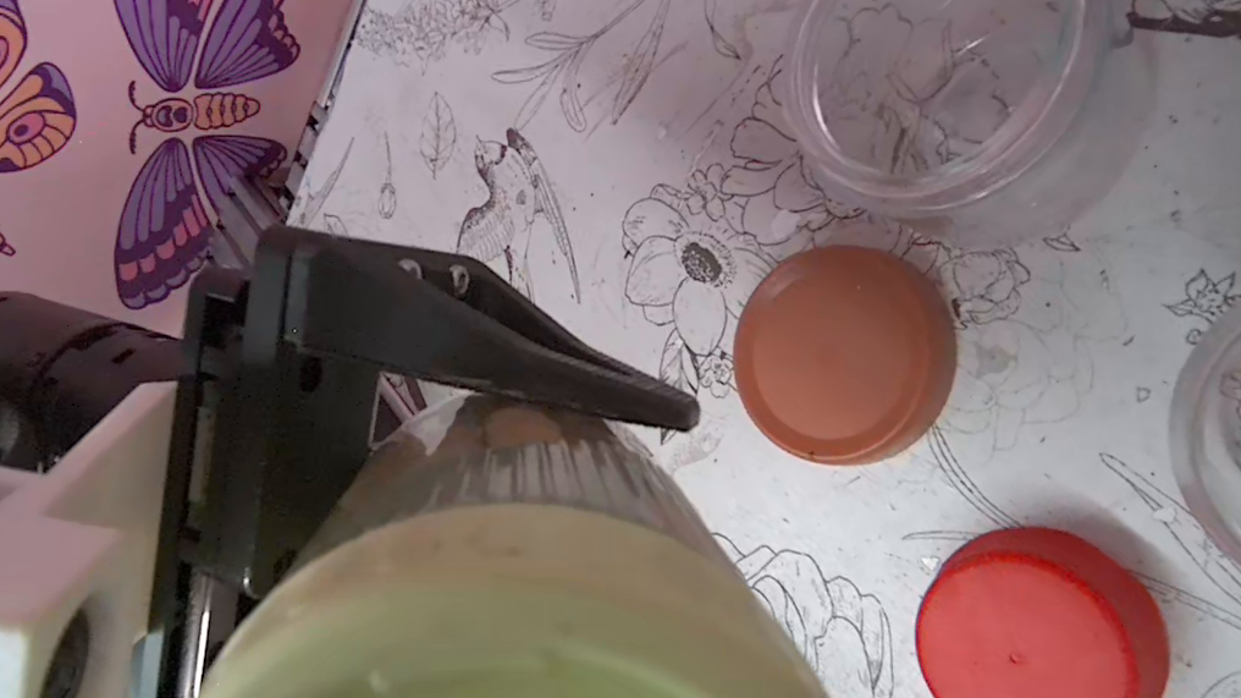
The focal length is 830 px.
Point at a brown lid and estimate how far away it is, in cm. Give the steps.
Pixel: (840, 352)
Edges: (734, 355), (954, 355)
Size in pixels = 954 - 734 = 220 px
Real size ≈ 8.3 cm
Depth = focal length · real size / size in pixels = 830 · 8.3 / 220 = 31.3 cm
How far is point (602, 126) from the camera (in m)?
0.43
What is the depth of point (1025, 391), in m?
0.30
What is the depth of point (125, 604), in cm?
14.2
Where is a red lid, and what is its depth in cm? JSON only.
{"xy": [1044, 648], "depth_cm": 26.7}
